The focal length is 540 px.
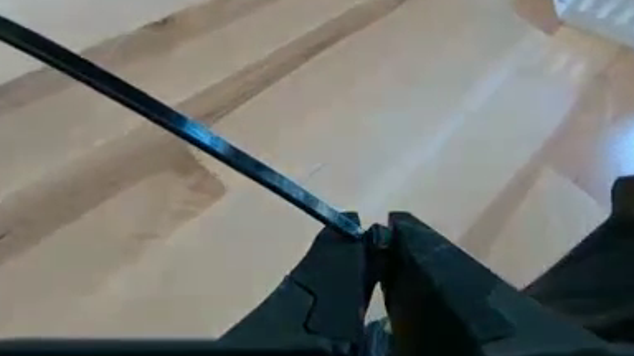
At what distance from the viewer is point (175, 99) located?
0.772ft

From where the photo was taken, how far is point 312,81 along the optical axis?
0.274 metres

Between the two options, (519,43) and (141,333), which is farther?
(519,43)

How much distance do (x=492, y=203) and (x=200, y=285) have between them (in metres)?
0.152

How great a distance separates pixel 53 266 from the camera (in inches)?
6.94

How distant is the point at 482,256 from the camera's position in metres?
0.244

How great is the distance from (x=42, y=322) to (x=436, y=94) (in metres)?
0.227

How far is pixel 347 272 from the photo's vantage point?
0.078 m

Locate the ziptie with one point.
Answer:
(98, 76)

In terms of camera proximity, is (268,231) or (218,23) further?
(218,23)

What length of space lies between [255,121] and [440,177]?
95 millimetres

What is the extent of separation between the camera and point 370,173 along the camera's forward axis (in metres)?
0.250

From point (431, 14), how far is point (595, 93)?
0.128 meters

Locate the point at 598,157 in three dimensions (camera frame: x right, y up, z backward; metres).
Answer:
(0.171, 0.013, -0.325)

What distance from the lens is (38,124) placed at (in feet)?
0.670

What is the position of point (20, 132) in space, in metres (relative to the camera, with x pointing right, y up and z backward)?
(-0.112, 0.017, -0.200)

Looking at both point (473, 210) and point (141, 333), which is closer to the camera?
point (141, 333)

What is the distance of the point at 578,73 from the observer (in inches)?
14.93
